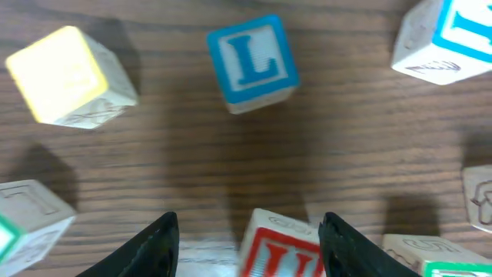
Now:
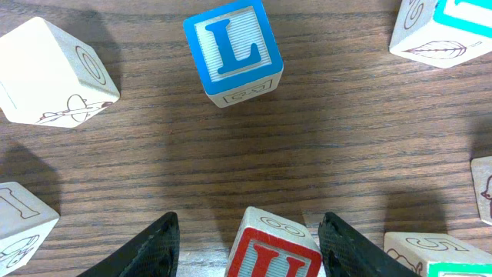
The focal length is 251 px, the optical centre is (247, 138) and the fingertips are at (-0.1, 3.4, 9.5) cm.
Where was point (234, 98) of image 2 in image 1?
[248, 106]
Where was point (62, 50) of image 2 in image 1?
[94, 58]
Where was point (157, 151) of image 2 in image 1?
[173, 153]
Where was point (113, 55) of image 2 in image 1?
[133, 62]
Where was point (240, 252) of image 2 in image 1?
[253, 250]
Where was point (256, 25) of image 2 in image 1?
[274, 41]
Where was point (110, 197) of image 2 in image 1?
[126, 196]
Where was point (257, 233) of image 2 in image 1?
[267, 232]
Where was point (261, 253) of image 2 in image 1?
[272, 250]
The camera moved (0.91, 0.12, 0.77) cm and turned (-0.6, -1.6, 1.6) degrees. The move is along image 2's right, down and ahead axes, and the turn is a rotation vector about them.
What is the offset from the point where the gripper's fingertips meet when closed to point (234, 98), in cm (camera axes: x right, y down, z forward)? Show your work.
In image 1: (248, 106)
Lens distortion: small
Without the rotation = (248, 106) rotated by (0.6, 1.6, -1.6) degrees = (254, 103)
Parallax in x = 254 - 234 = 20 px
Pixels from centre = 254 - 247 = 7 px
Depth = (focal length × move right - pixels from centre × move ahead) / parallax = (251 × 0.91 - 7 × 0.77) / 20 = (228.41 - 5.39) / 20 = 223.02 / 20 = 11.2 cm
Right of the camera = (x - centre x) × depth / focal length = (234 - 247) × 11.2 / 251 = -0.6 cm
Down from the camera = (y - centre y) × depth / focal length = (98 - 138) × 11.2 / 251 = -1.8 cm
Offset = (right, down, depth) - fingertips = (-0.6, -1.8, 11.2) - (-0.1, 3.4, 9.5) = (-0.5, -5.2, 1.7) cm
Is that point where the fingertips would close? no
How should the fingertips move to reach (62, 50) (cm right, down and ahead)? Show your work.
In image 1: (94, 58)
Lens distortion: small
Without the rotation = (94, 58) rotated by (0.6, 1.6, -1.6) degrees = (101, 61)
Parallax in x = 101 - 62 = 39 px
Pixels from centre = 101 - 247 = -146 px
Depth = (focal length × move right - pixels from centre × move ahead) / parallax = (251 × 0.91 - (-146) × 0.77) / 39 = (228.41 - (-112.42)) / 39 = 340.83 / 39 = 8.7 cm
Right of the camera = (x - centre x) × depth / focal length = (62 - 247) × 8.7 / 251 = -6.4 cm
Down from the camera = (y - centre y) × depth / focal length = (50 - 138) × 8.7 / 251 = -3.1 cm
Offset = (right, down, depth) - fingertips = (-6.4, -3.1, 8.7) - (-0.1, 3.4, 9.5) = (-6.3, -6.5, -0.8) cm
Is that point where the fingertips would close? no
